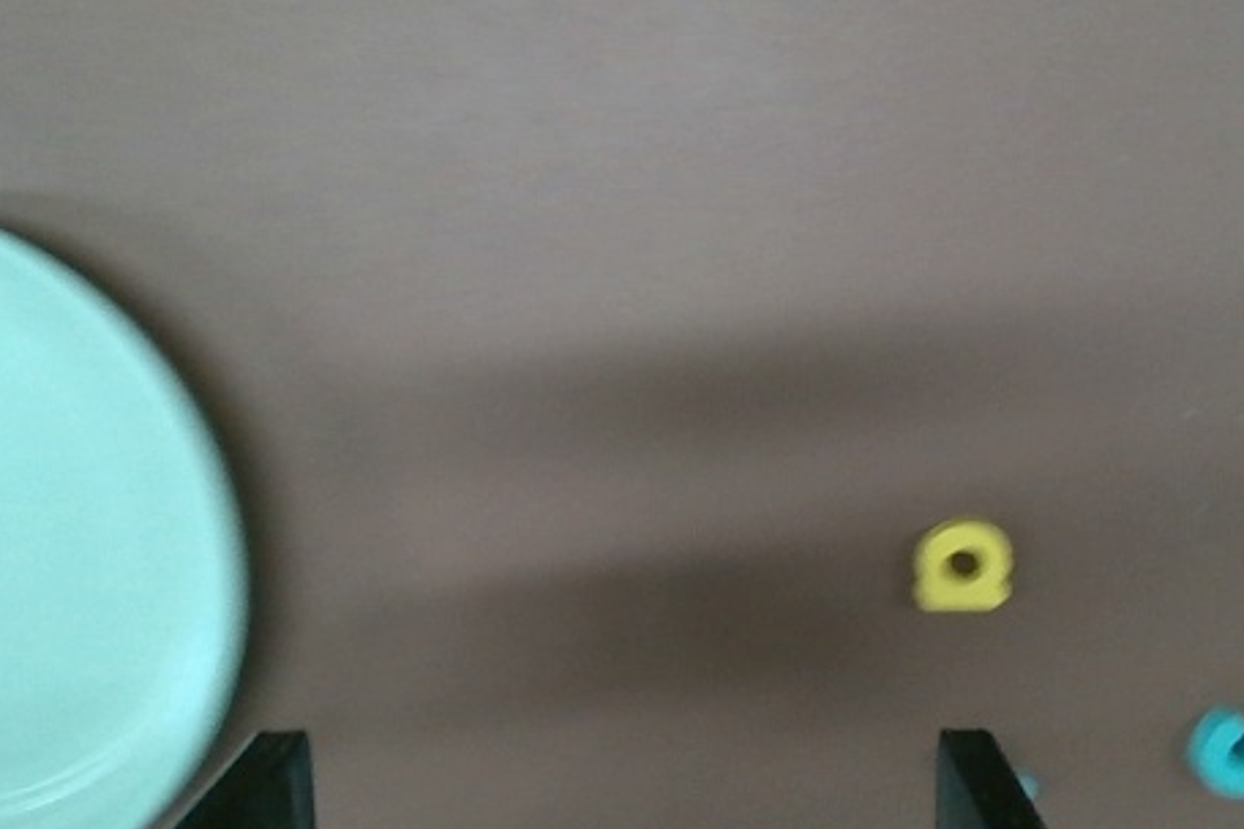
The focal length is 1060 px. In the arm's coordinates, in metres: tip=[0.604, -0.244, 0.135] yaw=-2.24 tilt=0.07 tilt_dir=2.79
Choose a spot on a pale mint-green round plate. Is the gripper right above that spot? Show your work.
Pale mint-green round plate: at (34, 579)
Spot straight below the gripper: (646, 493)
Offset right in the picture ≈ -0.174 m
Offset up in the picture ≈ -0.017 m
Picture right, in the arm's axes = (cos(yaw), sin(yaw)) = (cos(-2.24), sin(-2.24)) = (-0.620, -0.784)
Picture up, in the arm's axes = (-sin(yaw), cos(yaw)) = (0.784, -0.620)
Move = offset right * picture right + offset up * picture up = -0.174 * (-0.620, -0.784) + (-0.017) * (0.784, -0.620) = (0.095, 0.147) m
Target = tip + move = (0.604, -0.244) + (0.095, 0.147) = (0.699, -0.097) m
Length of the move = sqrt(0.095^2 + 0.147^2) = 0.175 m
Lined up (within 0.02 m)? 0.175 >= 0.02, so no
